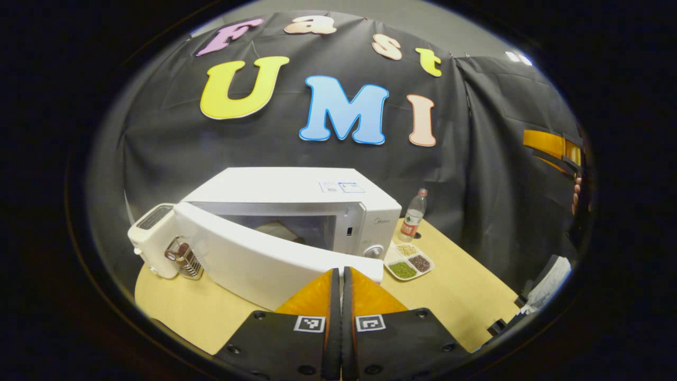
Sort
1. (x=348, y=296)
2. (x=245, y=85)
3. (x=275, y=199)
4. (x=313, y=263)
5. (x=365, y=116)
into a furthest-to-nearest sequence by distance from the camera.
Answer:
(x=365, y=116)
(x=245, y=85)
(x=275, y=199)
(x=313, y=263)
(x=348, y=296)

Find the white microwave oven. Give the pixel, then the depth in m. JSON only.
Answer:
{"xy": [296, 206], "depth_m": 0.288}

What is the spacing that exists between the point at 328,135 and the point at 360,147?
0.486ft

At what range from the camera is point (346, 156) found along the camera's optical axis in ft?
2.224

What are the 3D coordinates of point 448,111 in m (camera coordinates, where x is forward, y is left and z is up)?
(0.702, -0.621, 0.527)

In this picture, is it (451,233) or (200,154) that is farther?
(451,233)

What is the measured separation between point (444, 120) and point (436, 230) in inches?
26.24

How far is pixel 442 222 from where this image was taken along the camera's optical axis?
86.7 cm

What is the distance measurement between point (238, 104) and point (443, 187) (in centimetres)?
105.4

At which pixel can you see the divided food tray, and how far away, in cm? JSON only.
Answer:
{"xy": [408, 261], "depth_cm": 49.2}

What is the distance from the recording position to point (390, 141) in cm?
69.5

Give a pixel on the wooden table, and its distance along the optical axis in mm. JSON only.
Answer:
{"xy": [460, 296], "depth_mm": 321}

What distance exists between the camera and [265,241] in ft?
0.553

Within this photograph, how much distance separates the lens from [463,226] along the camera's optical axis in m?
0.830

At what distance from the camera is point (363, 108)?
0.619 m

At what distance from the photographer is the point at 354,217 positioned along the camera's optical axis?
0.338 m

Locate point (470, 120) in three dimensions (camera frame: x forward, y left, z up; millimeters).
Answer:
(699, -797, 502)

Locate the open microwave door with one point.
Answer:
(254, 259)

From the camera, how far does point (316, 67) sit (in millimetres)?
497

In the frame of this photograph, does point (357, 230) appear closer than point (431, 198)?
Yes

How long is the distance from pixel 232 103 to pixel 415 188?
916 mm

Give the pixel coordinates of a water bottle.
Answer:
(414, 214)
